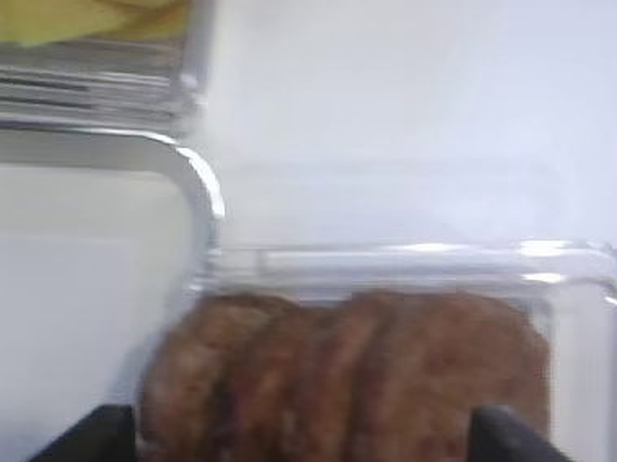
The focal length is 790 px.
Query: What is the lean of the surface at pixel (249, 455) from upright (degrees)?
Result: 55
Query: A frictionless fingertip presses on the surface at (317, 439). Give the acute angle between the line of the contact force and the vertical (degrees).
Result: 13
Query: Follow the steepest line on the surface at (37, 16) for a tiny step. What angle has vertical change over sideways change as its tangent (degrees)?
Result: 10
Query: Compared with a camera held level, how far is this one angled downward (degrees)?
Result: 85
